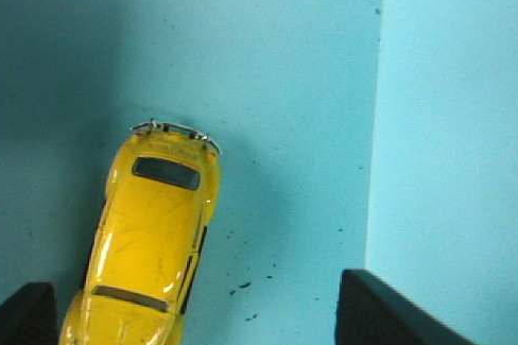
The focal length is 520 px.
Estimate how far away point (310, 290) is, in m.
0.243
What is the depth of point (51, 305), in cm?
10.7
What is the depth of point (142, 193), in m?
0.195
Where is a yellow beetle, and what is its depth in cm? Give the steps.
Location: (123, 322)
Edges: (93, 244), (195, 270)
Span in the image = √((195 − 93)² + (270 − 244)²) = 105 px
Real span ≈ 3.9 cm
Distance from the camera = focal length × real span ÷ span in the image = 520 × 3.9 ÷ 105 = 19.3 cm
